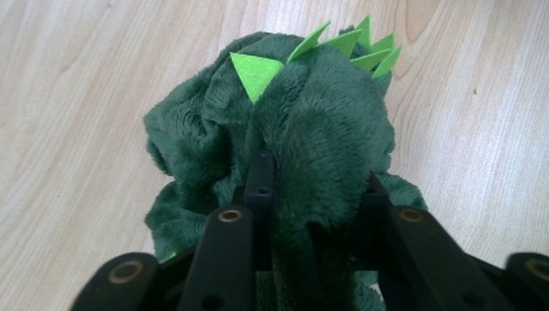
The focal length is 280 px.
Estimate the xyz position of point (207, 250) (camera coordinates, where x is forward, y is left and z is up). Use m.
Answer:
(0.060, 0.014, -0.020)

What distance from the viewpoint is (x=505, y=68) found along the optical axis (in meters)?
0.189

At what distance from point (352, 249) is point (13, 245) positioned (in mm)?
232

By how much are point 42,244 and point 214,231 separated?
19.5cm

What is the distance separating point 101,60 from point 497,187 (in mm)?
285

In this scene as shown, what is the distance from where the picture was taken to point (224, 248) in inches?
2.41

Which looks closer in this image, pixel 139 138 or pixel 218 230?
pixel 218 230

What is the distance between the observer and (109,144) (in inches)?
7.65

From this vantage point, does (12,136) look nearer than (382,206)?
No

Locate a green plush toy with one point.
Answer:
(285, 136)

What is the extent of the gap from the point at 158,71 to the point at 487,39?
228 millimetres

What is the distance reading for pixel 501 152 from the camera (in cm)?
18.5

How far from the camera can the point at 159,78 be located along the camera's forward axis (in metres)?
0.197

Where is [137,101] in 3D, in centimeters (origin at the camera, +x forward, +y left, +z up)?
(19.6, 9.6, 3.8)

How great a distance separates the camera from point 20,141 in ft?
0.642

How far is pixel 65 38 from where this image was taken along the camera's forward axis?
200mm

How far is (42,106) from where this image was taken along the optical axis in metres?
0.197
